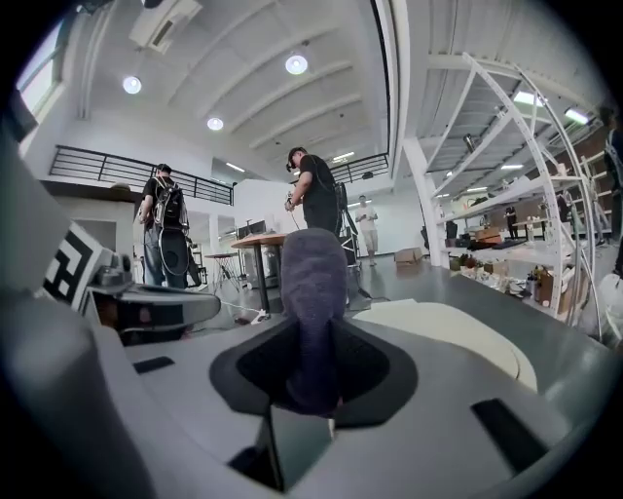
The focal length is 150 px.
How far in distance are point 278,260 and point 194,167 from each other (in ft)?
17.410

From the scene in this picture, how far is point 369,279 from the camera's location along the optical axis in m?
2.208

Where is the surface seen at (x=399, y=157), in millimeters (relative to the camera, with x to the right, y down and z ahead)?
(1967, -1971, 2750)

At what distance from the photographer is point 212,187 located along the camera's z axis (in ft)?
15.271

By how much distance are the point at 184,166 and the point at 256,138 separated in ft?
10.646

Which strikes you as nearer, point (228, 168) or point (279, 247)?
point (279, 247)

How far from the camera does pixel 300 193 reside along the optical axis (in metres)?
1.322

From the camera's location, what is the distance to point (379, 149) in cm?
583.9

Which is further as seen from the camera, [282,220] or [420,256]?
[282,220]

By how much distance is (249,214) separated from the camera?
4.845 metres

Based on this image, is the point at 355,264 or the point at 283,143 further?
the point at 283,143

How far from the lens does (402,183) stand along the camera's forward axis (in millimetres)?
4210

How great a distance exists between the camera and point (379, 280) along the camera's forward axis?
2054 mm

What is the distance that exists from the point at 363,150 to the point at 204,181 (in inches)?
296.65

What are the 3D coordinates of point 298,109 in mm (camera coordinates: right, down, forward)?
(-525, -5007, 4301)

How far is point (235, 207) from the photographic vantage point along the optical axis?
5.225 m

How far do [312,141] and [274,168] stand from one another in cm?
265.1
